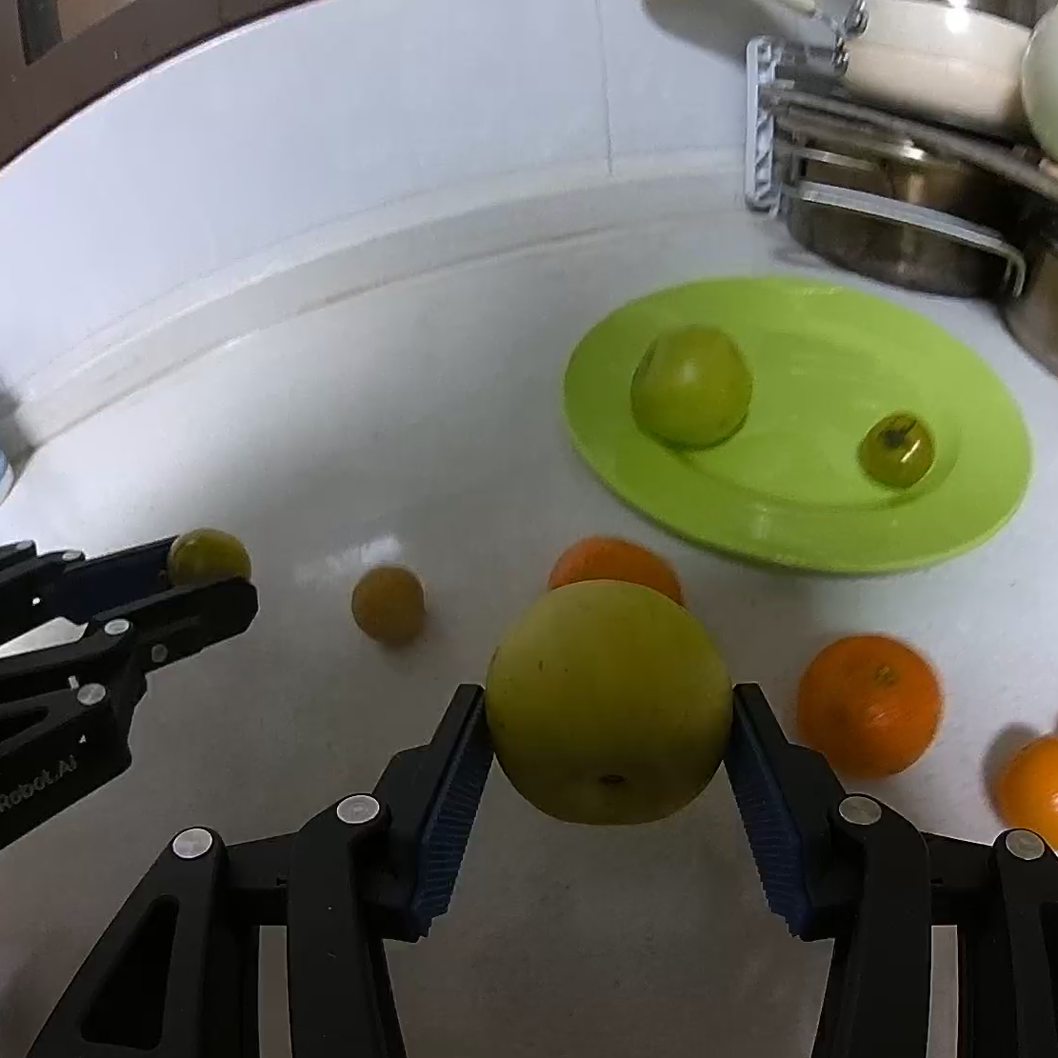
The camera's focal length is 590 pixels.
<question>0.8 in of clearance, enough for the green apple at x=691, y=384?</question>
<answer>No.</answer>
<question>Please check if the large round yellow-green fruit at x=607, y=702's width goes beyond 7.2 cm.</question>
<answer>No.</answer>
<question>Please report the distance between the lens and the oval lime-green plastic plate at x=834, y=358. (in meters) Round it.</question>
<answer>0.29 m.</answer>
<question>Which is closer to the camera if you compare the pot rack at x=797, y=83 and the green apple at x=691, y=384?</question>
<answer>The green apple.</answer>
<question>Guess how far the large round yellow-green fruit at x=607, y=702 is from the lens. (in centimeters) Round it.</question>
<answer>10 cm.</answer>
